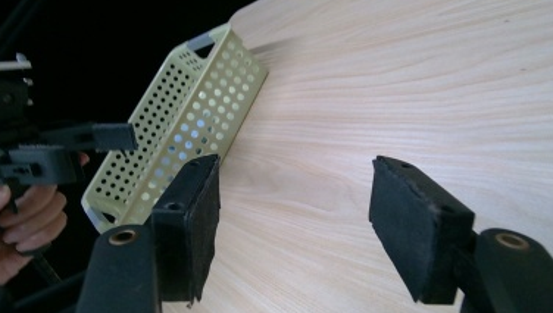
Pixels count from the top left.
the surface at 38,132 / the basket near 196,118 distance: 16 cm
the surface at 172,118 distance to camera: 56 cm
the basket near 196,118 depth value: 38 cm
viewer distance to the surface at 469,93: 23 cm
